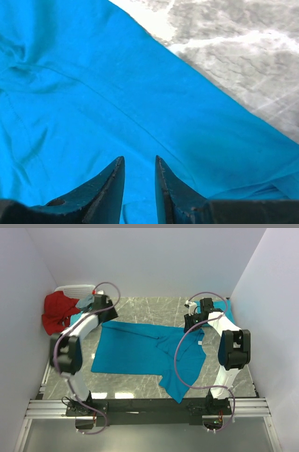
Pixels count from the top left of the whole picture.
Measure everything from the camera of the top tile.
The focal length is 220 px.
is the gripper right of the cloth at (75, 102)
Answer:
yes
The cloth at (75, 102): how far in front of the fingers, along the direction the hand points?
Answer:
80 mm
